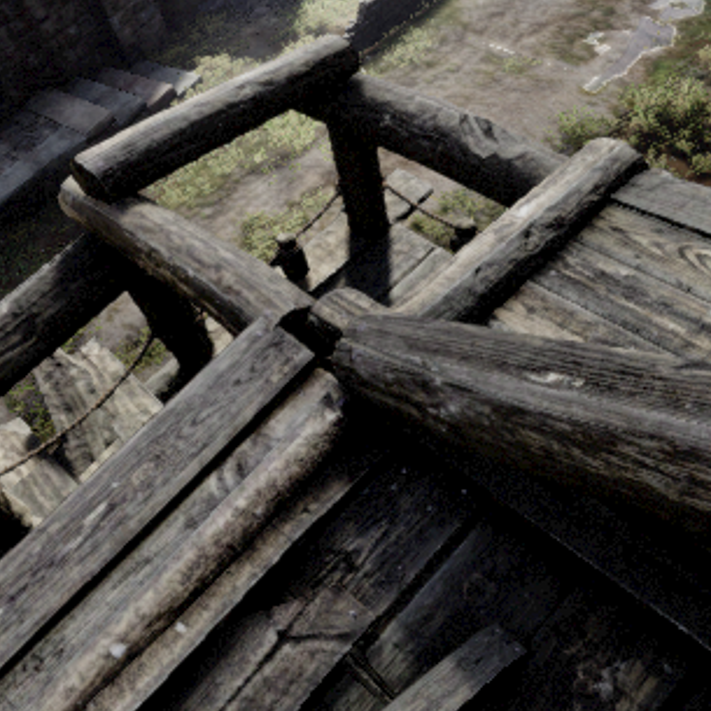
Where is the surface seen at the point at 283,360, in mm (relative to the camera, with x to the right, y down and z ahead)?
(-364, 4, 3646)

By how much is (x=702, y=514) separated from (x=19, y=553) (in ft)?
8.42

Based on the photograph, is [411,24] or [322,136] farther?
[411,24]

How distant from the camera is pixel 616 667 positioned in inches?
120

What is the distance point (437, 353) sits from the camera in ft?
9.67

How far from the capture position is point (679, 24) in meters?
13.6

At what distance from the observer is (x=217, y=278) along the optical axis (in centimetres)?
405

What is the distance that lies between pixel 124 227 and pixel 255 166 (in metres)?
8.46

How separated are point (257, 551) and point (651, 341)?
2.08 metres

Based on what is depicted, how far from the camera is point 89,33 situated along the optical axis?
1456cm

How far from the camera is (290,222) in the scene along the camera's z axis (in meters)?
11.8

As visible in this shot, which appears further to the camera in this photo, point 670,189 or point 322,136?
point 322,136

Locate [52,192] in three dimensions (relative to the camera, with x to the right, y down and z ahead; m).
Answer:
(-5.84, -3.11, 13.33)

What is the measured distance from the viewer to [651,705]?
9.75 ft

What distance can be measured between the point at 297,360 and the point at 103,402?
3.59 meters

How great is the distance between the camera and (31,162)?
1296 centimetres

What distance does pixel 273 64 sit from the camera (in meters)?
5.39

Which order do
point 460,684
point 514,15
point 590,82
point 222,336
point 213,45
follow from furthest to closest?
point 213,45
point 514,15
point 590,82
point 222,336
point 460,684

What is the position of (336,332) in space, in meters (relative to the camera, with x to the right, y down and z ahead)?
(-0.11, -0.13, 3.66)

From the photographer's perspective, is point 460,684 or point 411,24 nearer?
point 460,684

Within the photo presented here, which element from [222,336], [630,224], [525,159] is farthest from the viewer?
[222,336]

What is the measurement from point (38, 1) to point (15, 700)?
46.9 ft

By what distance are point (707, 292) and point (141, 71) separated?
14245mm
